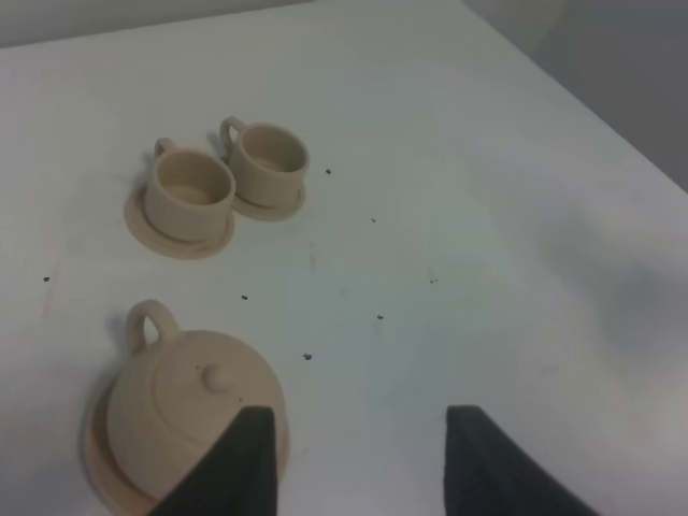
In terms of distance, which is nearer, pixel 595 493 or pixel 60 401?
pixel 60 401

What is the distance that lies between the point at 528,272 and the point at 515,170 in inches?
5.23

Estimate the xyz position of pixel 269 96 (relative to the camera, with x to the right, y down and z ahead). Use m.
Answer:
(-0.066, -0.143, 0.589)

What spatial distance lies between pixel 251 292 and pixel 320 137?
0.628 feet

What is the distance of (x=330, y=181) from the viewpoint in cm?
54.8

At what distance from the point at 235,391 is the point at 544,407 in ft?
0.87

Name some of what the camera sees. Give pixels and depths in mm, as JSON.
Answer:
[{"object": "teapot", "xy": [188, 409], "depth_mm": 301}]

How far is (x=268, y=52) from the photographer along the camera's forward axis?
0.63m

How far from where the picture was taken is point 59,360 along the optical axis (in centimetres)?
36.0

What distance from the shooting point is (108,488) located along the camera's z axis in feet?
1.07

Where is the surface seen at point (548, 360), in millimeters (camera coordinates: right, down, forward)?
(160, 82, 511)

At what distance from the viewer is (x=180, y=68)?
0.57 m

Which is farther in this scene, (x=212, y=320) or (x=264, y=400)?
(x=212, y=320)

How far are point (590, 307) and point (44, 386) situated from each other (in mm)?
433

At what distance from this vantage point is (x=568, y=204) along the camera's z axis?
0.65 m

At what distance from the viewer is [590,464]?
465mm

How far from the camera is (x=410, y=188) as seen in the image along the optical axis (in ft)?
1.90

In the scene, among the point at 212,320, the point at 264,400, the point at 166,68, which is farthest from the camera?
the point at 166,68
